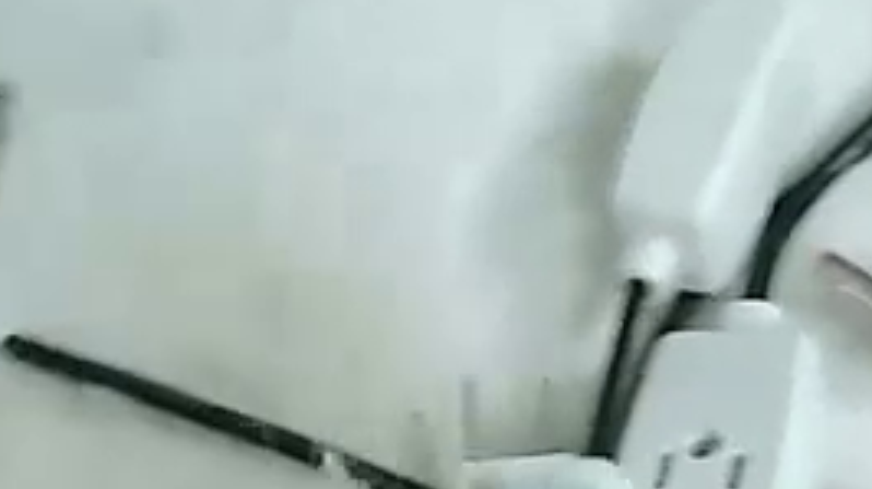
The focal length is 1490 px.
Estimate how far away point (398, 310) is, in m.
0.27
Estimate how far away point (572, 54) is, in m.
0.29
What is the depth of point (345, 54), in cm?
28.9
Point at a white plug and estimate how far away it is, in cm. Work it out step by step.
Location: (696, 182)
Opposite edges: (639, 108), (777, 161)
Apparent size = √((777 - 639)² + (161 - 108)²) = 148 px
Actual size ≈ 2.8 cm
Depth = focal length · actual size / apparent size = 1490 · 2.8 / 148 = 28.2 cm
